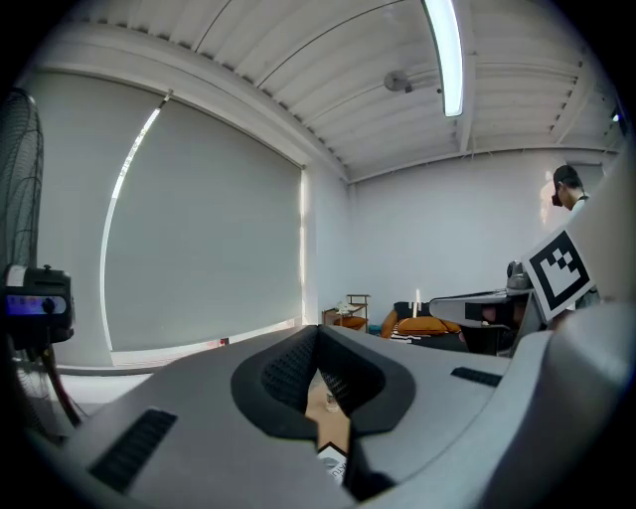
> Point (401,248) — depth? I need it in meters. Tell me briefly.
Close to 2.47 metres.
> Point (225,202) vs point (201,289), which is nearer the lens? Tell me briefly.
Point (201,289), I think.
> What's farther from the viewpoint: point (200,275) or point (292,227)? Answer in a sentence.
Point (292,227) is further away.
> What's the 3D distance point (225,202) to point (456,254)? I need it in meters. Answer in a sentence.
I get 3.24 metres.
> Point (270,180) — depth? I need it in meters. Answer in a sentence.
I'd say 1.66 metres.
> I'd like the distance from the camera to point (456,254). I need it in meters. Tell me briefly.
Roughly 1.97 metres from the viewpoint.
